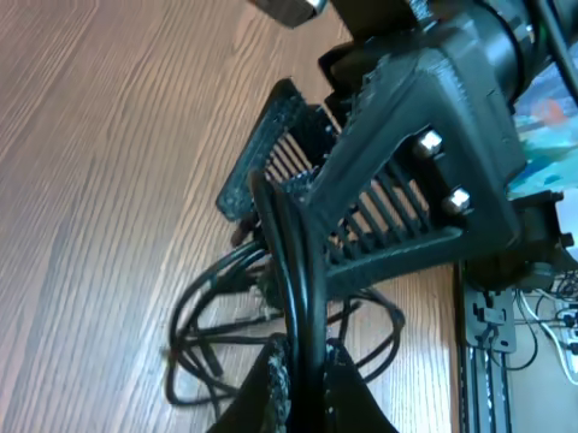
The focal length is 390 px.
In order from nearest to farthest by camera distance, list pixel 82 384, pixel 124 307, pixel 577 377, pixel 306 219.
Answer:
pixel 306 219 → pixel 82 384 → pixel 124 307 → pixel 577 377

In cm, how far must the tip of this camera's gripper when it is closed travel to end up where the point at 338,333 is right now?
38.1

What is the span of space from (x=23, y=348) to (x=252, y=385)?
1.413 ft

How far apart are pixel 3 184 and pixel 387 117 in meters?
0.507

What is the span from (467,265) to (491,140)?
0.423m

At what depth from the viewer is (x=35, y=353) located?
400 mm

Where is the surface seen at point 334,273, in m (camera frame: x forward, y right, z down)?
(0.121, 0.014, 0.018)

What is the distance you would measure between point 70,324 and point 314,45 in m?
0.537

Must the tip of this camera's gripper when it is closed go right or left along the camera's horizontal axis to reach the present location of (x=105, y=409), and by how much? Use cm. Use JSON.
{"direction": "left", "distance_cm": 18.3}

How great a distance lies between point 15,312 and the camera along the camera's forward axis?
413mm

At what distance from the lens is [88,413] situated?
38.6cm

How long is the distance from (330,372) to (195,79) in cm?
57.4

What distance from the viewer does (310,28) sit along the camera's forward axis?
0.669 meters

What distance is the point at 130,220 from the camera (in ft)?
1.555

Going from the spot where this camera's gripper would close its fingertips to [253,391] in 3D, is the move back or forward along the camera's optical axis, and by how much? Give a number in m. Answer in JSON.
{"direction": "back", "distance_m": 0.029}

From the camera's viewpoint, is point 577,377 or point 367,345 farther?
point 577,377

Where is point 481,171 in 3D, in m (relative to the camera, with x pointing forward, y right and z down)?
(0.110, 0.056, -0.013)

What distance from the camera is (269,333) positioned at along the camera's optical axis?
446mm

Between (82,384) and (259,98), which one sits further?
(259,98)

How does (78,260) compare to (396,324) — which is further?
(396,324)

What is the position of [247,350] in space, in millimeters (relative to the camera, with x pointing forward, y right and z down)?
(434, -45, 148)

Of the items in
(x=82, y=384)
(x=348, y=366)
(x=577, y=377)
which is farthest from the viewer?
(x=577, y=377)

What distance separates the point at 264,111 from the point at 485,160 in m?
0.123

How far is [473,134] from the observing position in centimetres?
10.6

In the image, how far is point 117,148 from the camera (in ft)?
1.678

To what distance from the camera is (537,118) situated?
995 millimetres

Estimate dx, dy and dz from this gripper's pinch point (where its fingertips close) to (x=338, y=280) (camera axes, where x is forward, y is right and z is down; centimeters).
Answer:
(2.8, 1.1, -1.4)
